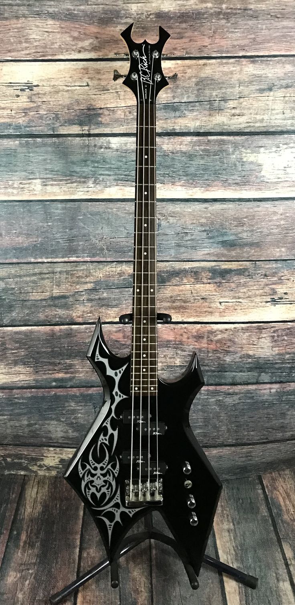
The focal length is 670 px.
What's the camera depth reading for the guitar headstock near (145, 66)?
approx. 4.7 feet
From the camera, how far is the chrome bridge plate near (143, 493)?
approx. 4.9 feet
Looking at this photo, what's the depth of the black electric bass guitar near (137, 396)?
approx. 4.9 feet
Give me the range from the camera to the bass string near (143, 206).
approx. 4.8 feet
Camera-to-guitar neck near (145, 255) range?
approx. 4.9 feet
Relative to the camera, is pixel (256, 81) nearer than pixel (251, 463)? Return a boolean.
true
Depth estimate for pixel (50, 154), please.
approx. 5.5 feet
I'd like the distance from the camera to pixel (246, 31).
approx. 5.3 feet
